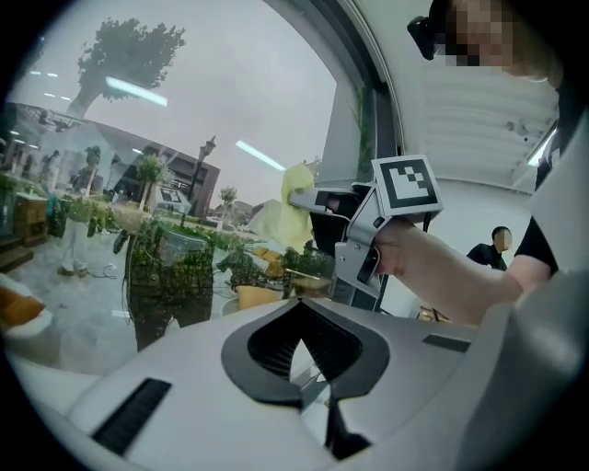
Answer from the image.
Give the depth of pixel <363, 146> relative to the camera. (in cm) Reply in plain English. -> I'd estimate 79.4 centimetres.
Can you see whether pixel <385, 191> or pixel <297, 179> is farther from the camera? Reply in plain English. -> Pixel <297, 179> is farther.
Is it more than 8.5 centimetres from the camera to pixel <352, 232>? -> yes
